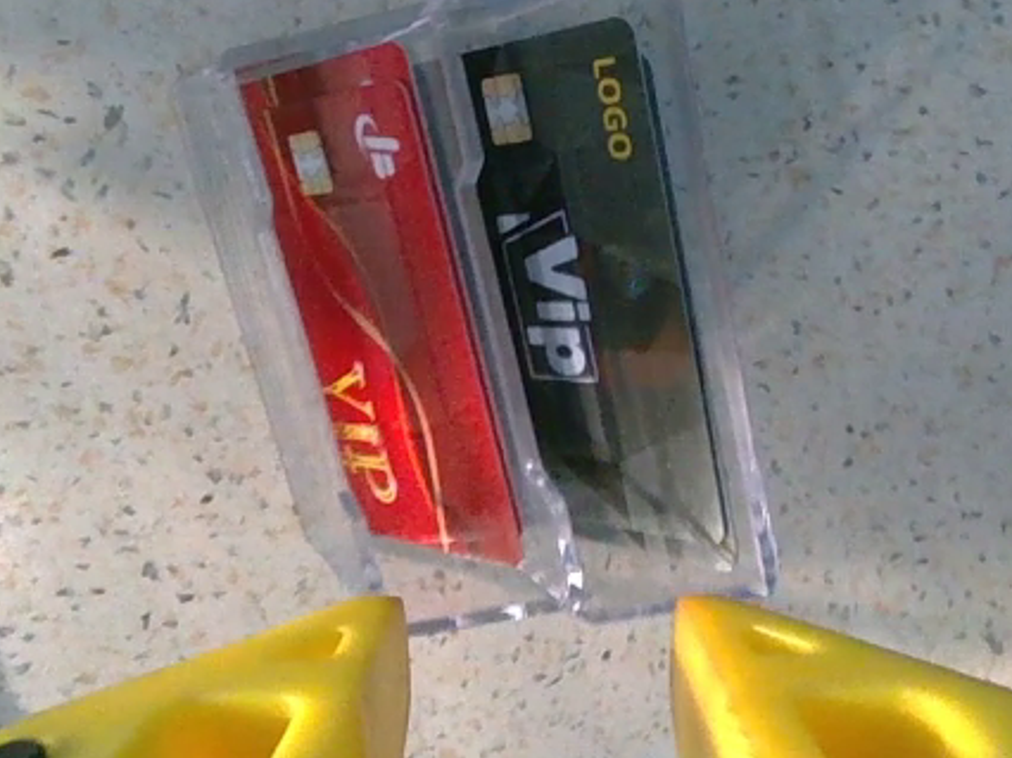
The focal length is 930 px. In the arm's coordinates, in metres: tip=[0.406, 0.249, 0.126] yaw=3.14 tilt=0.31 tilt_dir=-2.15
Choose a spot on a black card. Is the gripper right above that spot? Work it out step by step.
Black card: pixel (606, 288)
Where the gripper would land: (471, 429)
Offset right in the image: about 0.021 m
Offset up in the image: about 0.024 m
Image right, in the arm's axes = (cos(yaw), sin(yaw)) = (cos(3.14), sin(3.14)) = (-1.000, 0.002)
Image up, in the arm's axes = (-sin(yaw), cos(yaw)) = (-0.002, -1.000)
Move = offset right * image right + offset up * image up = 0.021 * (-1.000, 0.002) + 0.024 * (-0.002, -1.000) = (-0.021, -0.024) m
New position = tip + move = (0.406, 0.249) + (-0.021, -0.024) = (0.385, 0.225) m
Length of the move = sqrt((-0.021)^2 + (-0.024)^2) = 0.032 m
Lined up (within 0.02 m)? 0.032 >= 0.02, so no
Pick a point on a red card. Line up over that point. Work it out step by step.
Red card: pixel (369, 312)
Where the gripper would land: (471, 429)
Offset right in the image: about -0.016 m
Offset up in the image: about 0.018 m
Image right, in the arm's axes = (cos(yaw), sin(yaw)) = (cos(3.14), sin(3.14)) = (-1.000, 0.002)
Image up, in the arm's axes = (-sin(yaw), cos(yaw)) = (-0.002, -1.000)
Move = offset right * image right + offset up * image up = -0.016 * (-1.000, 0.002) + 0.018 * (-0.002, -1.000) = (0.016, -0.018) m
New position = tip + move = (0.406, 0.249) + (0.016, -0.018) = (0.422, 0.231) m
Length of the move = sqrt(0.016^2 + (-0.018)^2) = 0.024 m
Already lined up (within 0.02 m)? 0.024 >= 0.02, so no
